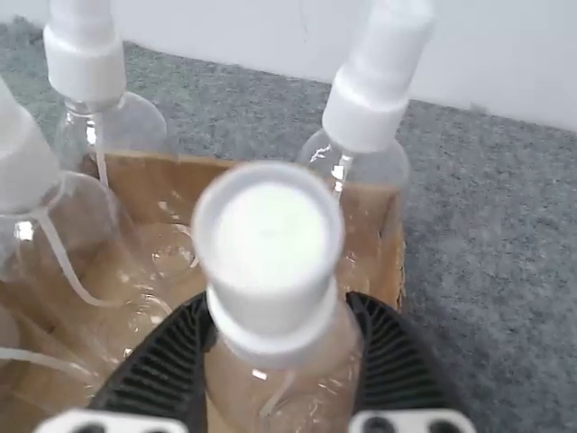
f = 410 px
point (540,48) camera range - 297 mm
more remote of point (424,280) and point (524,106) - Point (524,106)
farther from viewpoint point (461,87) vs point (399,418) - Point (461,87)
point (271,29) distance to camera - 362 mm
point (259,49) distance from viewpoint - 378 mm
